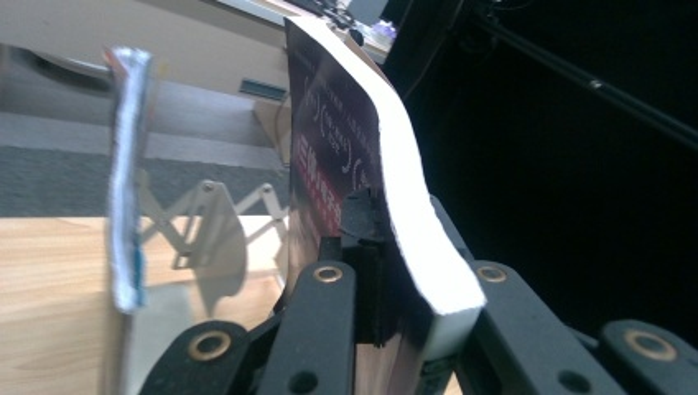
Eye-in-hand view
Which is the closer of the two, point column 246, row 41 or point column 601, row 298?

Point column 601, row 298.

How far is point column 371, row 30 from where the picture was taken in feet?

6.2 ft.

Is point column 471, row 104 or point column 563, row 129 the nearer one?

Point column 563, row 129.

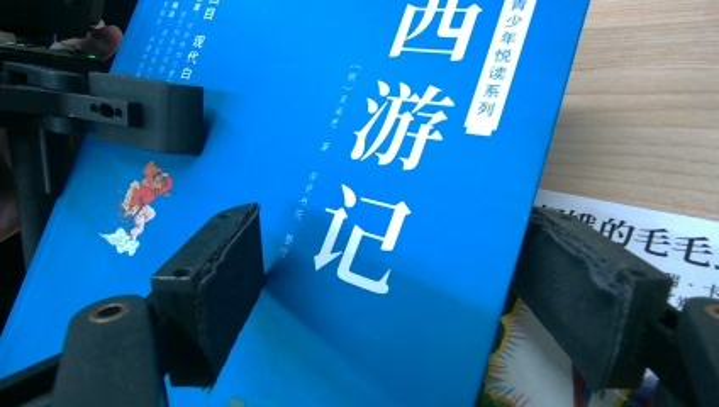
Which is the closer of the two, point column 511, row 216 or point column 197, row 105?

Point column 511, row 216.

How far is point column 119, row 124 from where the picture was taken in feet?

0.4 ft.

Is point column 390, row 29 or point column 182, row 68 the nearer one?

Point column 390, row 29.

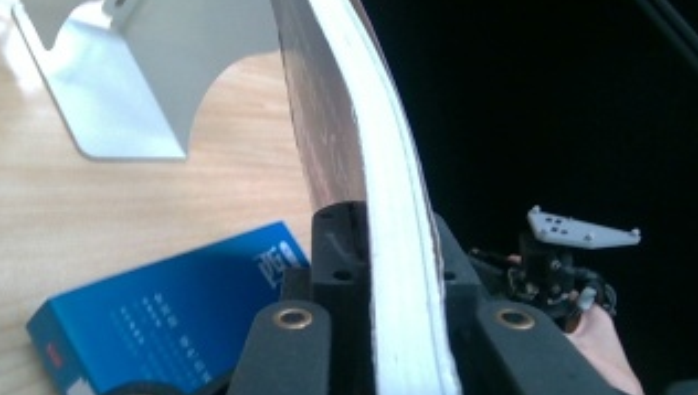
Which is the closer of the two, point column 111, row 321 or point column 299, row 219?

Point column 111, row 321.

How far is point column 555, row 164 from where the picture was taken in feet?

3.8 ft.

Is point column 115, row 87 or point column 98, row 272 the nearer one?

Point column 98, row 272.

